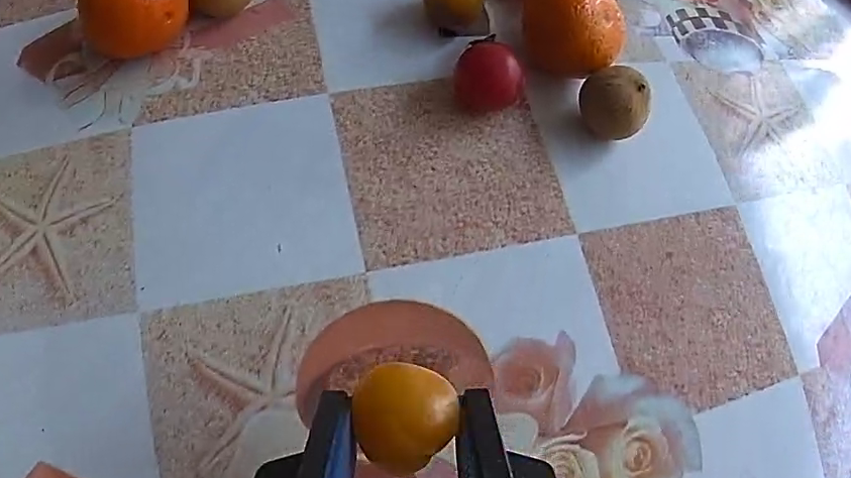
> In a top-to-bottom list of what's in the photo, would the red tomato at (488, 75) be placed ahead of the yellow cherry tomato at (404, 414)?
yes
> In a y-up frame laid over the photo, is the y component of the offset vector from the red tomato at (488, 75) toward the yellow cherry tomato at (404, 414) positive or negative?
negative
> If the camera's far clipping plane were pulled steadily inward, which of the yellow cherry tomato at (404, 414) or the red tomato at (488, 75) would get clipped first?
the red tomato
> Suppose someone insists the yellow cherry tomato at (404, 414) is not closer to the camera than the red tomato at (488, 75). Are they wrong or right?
wrong
